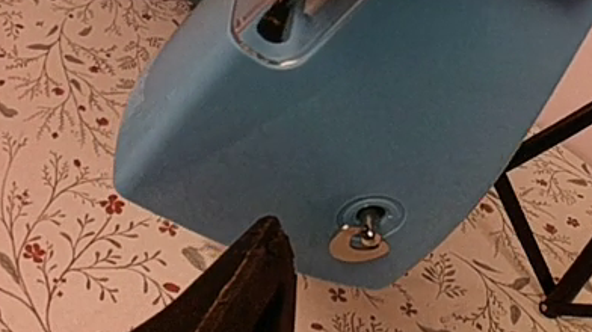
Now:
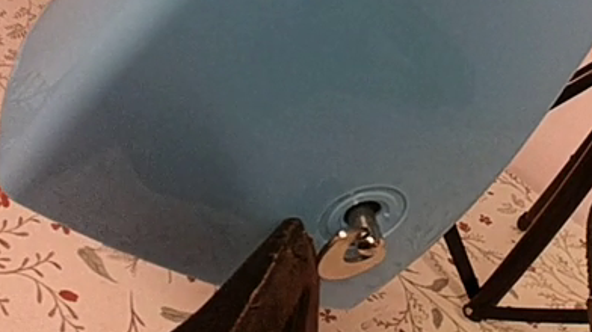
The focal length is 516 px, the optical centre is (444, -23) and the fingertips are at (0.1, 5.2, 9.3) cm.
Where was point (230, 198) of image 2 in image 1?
[273, 206]
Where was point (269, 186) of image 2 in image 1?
[298, 197]
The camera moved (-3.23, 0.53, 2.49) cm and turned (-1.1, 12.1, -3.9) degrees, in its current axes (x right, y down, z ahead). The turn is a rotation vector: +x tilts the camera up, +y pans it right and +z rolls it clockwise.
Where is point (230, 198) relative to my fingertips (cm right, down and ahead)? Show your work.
Same point in image 1: (273, 206)
Lens distortion: significant, but it mostly cancels in the depth
Corrected for the turn = (273, 206) rotated by (1.1, -12.1, 3.9) degrees = (126, 200)
Disparity in x = 126 - 230 = -104 px
Pixels from centre = 126 - 444 = -318 px
Depth = (focal length * move right - pixels from centre * move ahead) / disparity = (516 * (-3.23) - (-318) * 2.49) / (-104) = (-1666.68 - (-791.82)) / (-104) = -874.86 / (-104) = 8.4 cm
Right of the camera ≈ -4.0 cm
Down from the camera ≈ 4.1 cm
From the fingertips = (right, down, depth) - fingertips = (-4.0, 4.1, 8.4) - (0.1, 5.2, 9.3) = (-4.1, -1.1, -0.9) cm
Between the fingers? maybe
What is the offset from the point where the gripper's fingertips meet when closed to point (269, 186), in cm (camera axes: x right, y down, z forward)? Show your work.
Same point in image 1: (298, 197)
Lens distortion: significant, but it mostly cancels in the depth
Corrected for the turn = (298, 197) rotated by (1.1, -12.1, 3.9) degrees = (156, 190)
Disparity in x = 156 - 269 = -113 px
Pixels from centre = 156 - 444 = -288 px
Depth = (focal length * move right - pixels from centre * move ahead) / disparity = (516 * (-3.23) - (-288) * 2.49) / (-113) = (-1666.68 - (-717.12)) / (-113) = -949.56 / (-113) = 8.4 cm
Right of the camera ≈ -3.2 cm
Down from the camera ≈ 3.8 cm
From the fingertips = (right, down, depth) - fingertips = (-3.2, 3.8, 8.4) - (0.1, 5.2, 9.3) = (-3.3, -1.4, -0.9) cm
Between the fingers? maybe
